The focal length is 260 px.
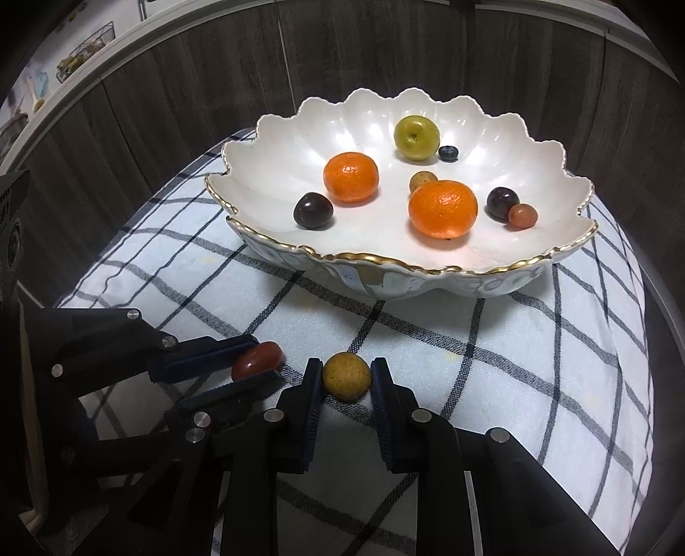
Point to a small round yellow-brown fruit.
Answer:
(346, 376)

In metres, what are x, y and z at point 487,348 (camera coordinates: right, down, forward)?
(0.079, 0.031, 0.131)

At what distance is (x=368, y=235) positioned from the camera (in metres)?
0.183

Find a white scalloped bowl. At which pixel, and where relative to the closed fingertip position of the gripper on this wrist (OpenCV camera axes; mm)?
(428,273), offset (28, -44, -38)

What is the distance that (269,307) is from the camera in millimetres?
163

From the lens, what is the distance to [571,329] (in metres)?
0.126

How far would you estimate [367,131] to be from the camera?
0.256 metres

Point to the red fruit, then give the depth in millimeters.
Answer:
(256, 361), 122 millimeters

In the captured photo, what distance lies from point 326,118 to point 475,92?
0.519 meters

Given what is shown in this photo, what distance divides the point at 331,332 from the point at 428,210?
0.312 feet

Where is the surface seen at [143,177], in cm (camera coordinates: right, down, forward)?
(-49.3, -28.5, 45.2)

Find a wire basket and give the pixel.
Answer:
(85, 47)

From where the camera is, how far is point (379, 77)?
449 millimetres

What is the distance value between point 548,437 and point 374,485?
0.095 meters

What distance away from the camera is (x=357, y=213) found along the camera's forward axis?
0.198 metres

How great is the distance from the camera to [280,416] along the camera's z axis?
0.077 metres

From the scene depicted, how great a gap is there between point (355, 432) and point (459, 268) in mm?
88

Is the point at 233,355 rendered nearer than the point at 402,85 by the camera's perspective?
Yes

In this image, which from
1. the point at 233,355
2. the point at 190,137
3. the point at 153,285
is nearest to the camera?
the point at 233,355

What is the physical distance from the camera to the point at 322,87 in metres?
0.443

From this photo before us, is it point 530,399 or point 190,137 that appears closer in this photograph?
point 530,399
